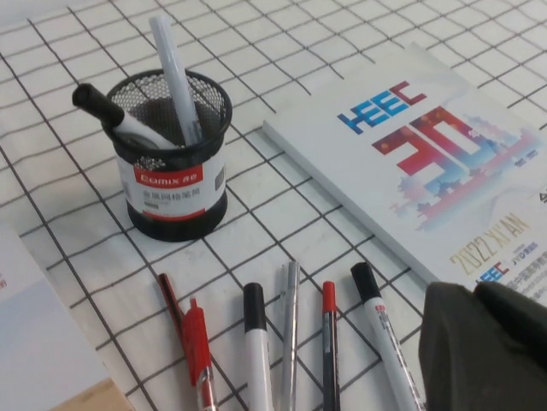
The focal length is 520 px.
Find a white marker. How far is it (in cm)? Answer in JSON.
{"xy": [259, 383], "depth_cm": 32.9}
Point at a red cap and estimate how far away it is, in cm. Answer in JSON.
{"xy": [194, 331], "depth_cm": 35.0}
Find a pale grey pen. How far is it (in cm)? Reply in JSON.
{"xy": [293, 267], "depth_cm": 39.7}
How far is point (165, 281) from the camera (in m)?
0.39
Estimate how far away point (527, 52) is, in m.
0.61
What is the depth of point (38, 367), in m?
0.30
